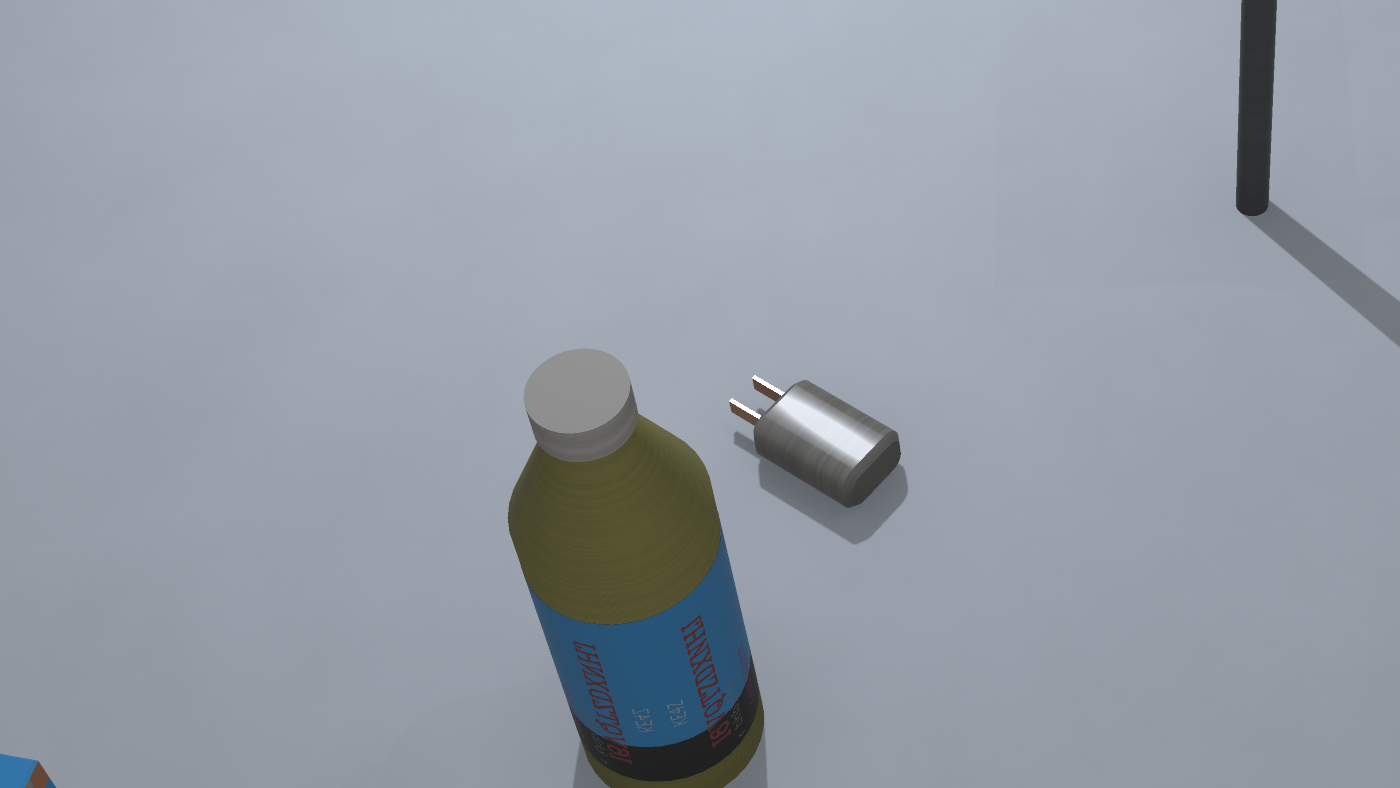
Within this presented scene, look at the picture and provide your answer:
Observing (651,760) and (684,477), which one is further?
(651,760)

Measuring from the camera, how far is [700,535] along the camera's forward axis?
2.431ft

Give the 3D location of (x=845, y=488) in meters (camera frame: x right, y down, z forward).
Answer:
(0.050, 0.032, 0.879)

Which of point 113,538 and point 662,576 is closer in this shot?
point 662,576

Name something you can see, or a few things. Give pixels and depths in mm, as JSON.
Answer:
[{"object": "charger", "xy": [822, 441], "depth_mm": 887}]

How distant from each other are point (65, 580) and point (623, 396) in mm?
304

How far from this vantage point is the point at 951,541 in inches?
34.53

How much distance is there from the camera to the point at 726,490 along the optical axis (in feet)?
2.967

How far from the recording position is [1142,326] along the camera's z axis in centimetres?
92.4

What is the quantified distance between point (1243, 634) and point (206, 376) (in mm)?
397

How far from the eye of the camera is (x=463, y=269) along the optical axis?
0.989m

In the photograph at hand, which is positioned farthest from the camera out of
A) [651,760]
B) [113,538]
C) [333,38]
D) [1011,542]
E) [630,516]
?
[333,38]

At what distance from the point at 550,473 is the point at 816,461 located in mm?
179

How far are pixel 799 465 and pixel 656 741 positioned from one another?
0.132m

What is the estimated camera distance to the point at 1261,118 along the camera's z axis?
2.983ft

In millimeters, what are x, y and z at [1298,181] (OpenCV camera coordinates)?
(222, -79, 956)

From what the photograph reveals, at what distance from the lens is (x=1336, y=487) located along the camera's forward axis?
2.849 ft

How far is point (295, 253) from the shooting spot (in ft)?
3.303
